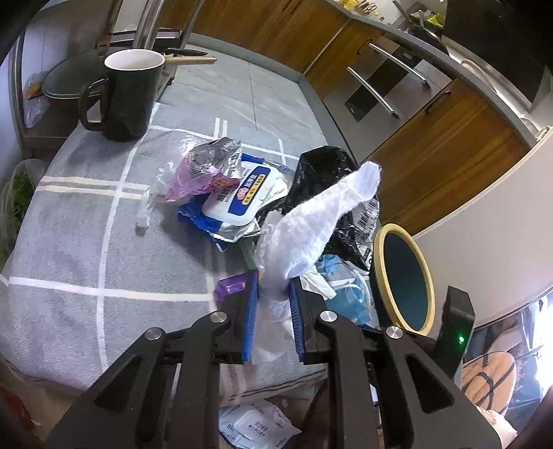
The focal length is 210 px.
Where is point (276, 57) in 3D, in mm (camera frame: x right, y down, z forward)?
(22, -1257, 1213)

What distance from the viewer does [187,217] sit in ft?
0.63

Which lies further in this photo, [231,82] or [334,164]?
[231,82]

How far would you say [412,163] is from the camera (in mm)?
624

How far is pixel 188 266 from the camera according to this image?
204 millimetres

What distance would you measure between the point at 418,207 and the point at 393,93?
1.723 ft

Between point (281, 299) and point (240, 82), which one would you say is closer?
point (281, 299)

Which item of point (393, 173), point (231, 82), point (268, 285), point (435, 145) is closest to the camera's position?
point (268, 285)

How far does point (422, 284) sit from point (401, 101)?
72.4cm

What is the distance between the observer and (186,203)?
0.21 metres

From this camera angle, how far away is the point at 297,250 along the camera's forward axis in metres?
0.10

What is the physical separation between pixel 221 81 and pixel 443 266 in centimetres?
119.2

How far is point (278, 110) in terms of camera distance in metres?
0.99

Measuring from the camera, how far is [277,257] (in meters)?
0.10

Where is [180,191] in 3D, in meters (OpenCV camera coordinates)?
(-0.088, -0.033, 0.185)

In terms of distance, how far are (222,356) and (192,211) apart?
6.71 inches

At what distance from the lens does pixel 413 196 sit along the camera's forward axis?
0.61 metres
